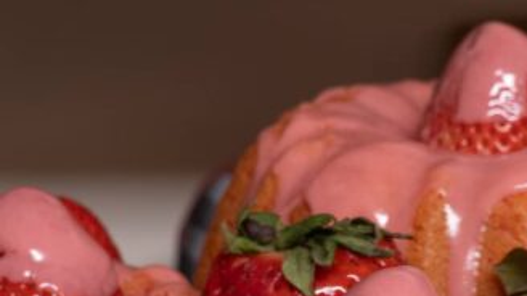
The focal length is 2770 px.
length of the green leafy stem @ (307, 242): 4 cm.
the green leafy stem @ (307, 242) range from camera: 58 cm.
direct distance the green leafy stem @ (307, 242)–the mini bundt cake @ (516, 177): 5 cm.
